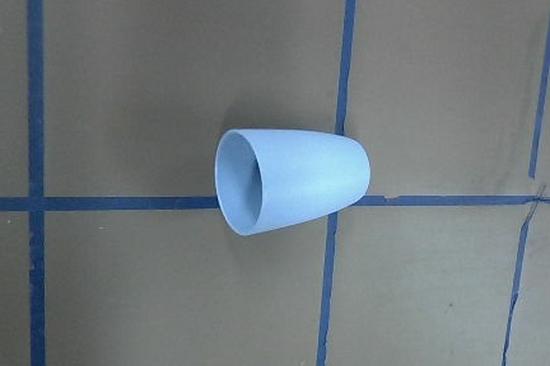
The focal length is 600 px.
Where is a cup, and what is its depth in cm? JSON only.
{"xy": [280, 178], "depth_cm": 41.7}
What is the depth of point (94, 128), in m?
0.423
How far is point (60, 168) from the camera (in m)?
0.418
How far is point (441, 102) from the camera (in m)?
0.560
